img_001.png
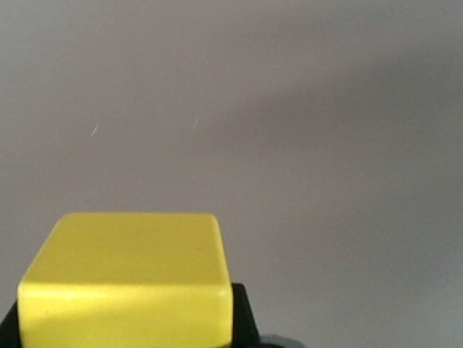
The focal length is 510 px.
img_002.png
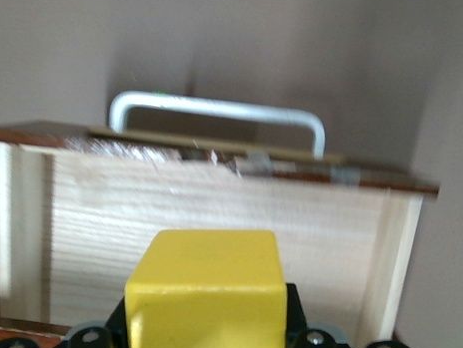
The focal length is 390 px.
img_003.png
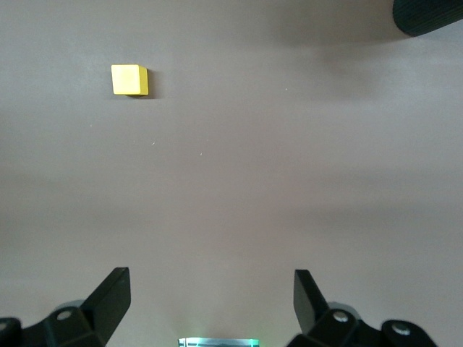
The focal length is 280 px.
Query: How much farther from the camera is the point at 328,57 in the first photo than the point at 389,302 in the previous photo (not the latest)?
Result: 18.1 cm.
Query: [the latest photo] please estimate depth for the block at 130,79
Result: ~48.5 cm.
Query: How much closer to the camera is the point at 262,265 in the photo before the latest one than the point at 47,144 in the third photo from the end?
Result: 35.4 cm.
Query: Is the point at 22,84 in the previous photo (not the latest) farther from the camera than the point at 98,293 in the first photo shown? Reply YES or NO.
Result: YES.
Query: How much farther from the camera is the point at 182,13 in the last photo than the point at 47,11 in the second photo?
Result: 8.7 cm.
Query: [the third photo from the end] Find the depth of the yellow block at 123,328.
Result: ~12.0 cm.
